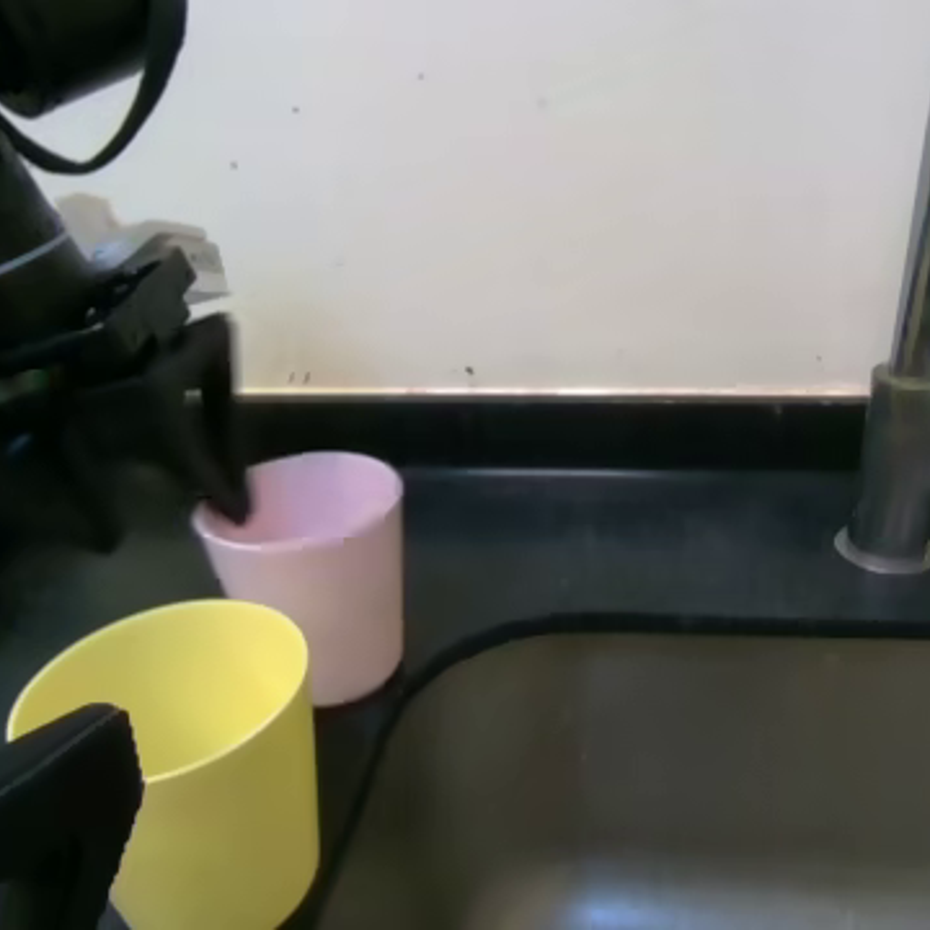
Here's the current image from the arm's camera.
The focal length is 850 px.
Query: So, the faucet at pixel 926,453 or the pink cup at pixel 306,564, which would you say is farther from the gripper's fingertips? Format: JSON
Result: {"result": "faucet"}
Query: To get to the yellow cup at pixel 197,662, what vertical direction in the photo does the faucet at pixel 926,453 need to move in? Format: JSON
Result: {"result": "down"}
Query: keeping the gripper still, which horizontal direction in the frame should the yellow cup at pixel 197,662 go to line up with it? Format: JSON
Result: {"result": "right"}
